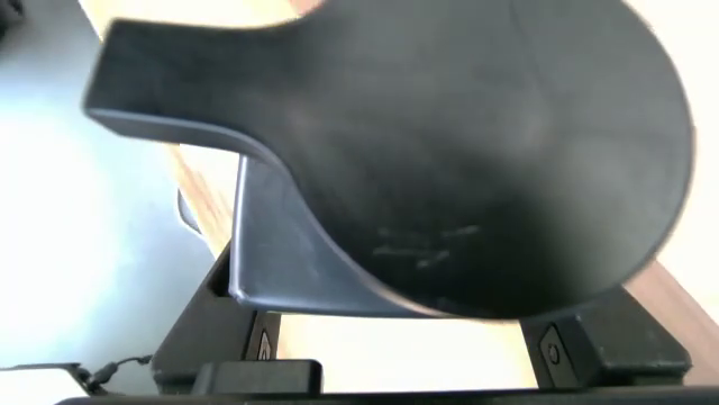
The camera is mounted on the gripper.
**Question:** how far away is the surface at (403, 336) from the camera in this shot
(in metres)
**Answer:** The estimated depth of the surface at (403, 336) from the camera is 0.402m.

**Question:** I want to know how far the surface at (182, 290) is from the camera. (in metres)
**Answer:** The surface at (182, 290) appears at a camera distance of 1.068m.

**Question:** Please tell me the depth of the surface at (220, 208) as seen from the camera. (in metres)
**Answer:** The camera is separated from the surface at (220, 208) by 0.428m.

**Question:** Find the real distance, not the image one, between the surface at (220, 208) and the surface at (403, 336). (in metres)
**Answer:** From the surface at (220, 208) to the surface at (403, 336) it is 0.254m.

